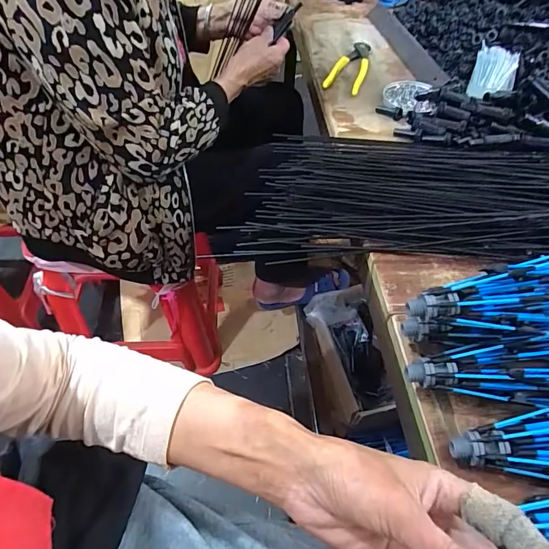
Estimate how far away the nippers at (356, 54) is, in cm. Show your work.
Opposite edges: (322, 88), (370, 45)
Physical span: about 11.0 cm
Span in pixels = sqrt((370 - 322)^2 + (88 - 45)^2) = 64 px
Focal length: about 410 px
Depth = focal length * physical span / span in pixels = 410 * 11.0 / 64 = 70.5 cm
